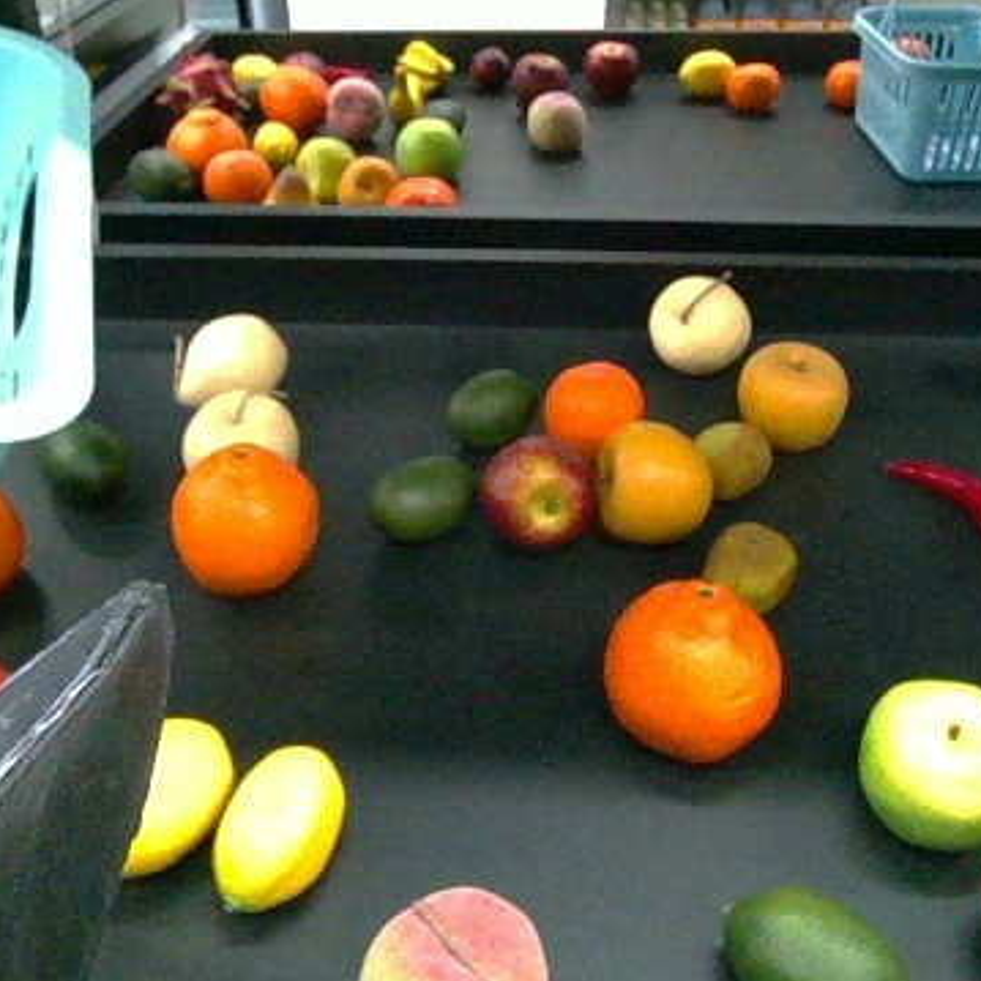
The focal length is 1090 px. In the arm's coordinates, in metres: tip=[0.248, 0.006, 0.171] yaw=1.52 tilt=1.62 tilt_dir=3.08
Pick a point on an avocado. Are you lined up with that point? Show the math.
Avocado: at (821, 957)
Going straight down, the gripper lands: below the image
Error right in the image ≈ 0.112 m
Error up in the image ≈ 0.218 m
Image right, in the arm's axes = (cos(yaw), sin(yaw)) = (cos(1.52), sin(1.52)) = (0.051, 0.999)
Image up, in the arm's axes = (-sin(yaw), cos(yaw)) = (-0.999, 0.051)
Move = error right × image right + error up × image up = 0.112 × (0.051, 0.999) + 0.218 × (-0.999, 0.051) = (-0.212, 0.123) m
New position = tip + move = (0.248, 0.006) + (-0.212, 0.123) = (0.036, 0.129) m
Length of the move = √((-0.212)² + 0.123²) = 0.245 m
Lined up (within 0.02 m)? 0.245 ≥ 0.02, so no
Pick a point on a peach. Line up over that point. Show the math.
Peach: at (452, 963)
Going straight down, the gripper lands: below the image
Error right in the image ≈ -0.044 m
Error up in the image ≈ 0.207 m
Image right, in the arm's axes = (cos(yaw), sin(yaw)) = (cos(1.52), sin(1.52)) = (0.051, 0.999)
Image up, in the arm's axes = (-sin(yaw), cos(yaw)) = (-0.999, 0.051)
Move = error right × image right + error up × image up = -0.044 × (0.051, 0.999) + 0.207 × (-0.999, 0.051) = (-0.209, -0.033) m
New position = tip + move = (0.248, 0.006) + (-0.209, -0.033) = (0.039, -0.027) m
Length of the move = √((-0.209)² + (-0.033)²) = 0.212 m
Lined up before moving (within 0.02 m)? 0.212 ≥ 0.02, so no
